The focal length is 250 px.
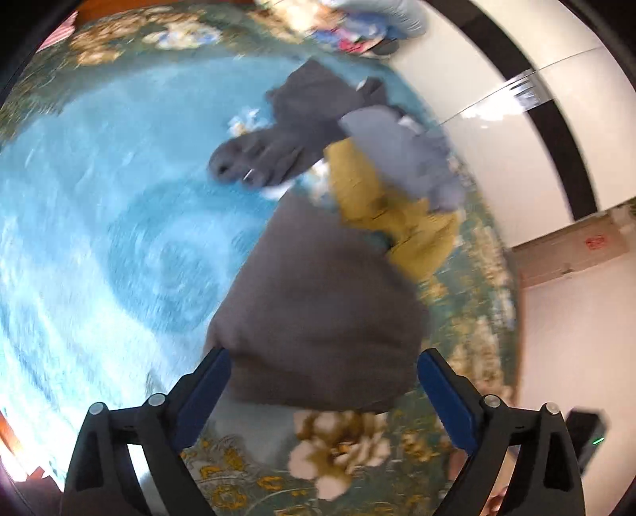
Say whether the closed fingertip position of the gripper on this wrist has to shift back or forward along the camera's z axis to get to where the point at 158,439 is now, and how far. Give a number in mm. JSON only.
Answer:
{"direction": "back", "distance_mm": 84}

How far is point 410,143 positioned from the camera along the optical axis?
1.211 feet

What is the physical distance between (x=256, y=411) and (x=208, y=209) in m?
0.230

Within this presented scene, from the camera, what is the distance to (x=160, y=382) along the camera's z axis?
0.179m

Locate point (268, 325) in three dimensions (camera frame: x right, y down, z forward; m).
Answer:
(-0.046, 0.038, 0.205)

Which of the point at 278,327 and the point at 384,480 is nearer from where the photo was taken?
the point at 278,327

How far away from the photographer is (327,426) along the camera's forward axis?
26.3cm

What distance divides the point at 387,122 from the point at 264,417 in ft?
1.575

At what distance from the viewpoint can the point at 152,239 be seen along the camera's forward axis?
20.9 centimetres

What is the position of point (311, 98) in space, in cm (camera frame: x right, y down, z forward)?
(-1.8, -33.3, 35.4)

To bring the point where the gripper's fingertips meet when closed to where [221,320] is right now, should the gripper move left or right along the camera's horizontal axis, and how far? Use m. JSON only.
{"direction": "left", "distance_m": 0.087}

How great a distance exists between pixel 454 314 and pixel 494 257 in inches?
24.58

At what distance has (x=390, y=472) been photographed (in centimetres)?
29.3

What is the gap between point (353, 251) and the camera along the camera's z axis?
261 millimetres

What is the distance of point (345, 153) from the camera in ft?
1.173

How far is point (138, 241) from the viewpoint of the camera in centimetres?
19.9

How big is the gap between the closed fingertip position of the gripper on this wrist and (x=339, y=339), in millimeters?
102

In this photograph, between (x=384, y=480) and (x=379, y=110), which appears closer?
(x=384, y=480)

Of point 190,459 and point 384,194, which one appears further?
point 384,194

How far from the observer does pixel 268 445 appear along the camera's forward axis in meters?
0.217

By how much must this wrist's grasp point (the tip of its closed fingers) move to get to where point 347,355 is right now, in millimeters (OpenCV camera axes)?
(25, 37, 100)

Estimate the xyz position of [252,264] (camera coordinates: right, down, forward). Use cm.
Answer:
(-6.4, -1.6, 22.4)

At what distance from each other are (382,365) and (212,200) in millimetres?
272

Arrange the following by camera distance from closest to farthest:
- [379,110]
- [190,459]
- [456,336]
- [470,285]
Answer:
[190,459], [379,110], [456,336], [470,285]

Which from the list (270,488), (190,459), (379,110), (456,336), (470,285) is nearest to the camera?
(190,459)

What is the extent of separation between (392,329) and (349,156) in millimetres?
278

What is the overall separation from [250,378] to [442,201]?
1.217 feet
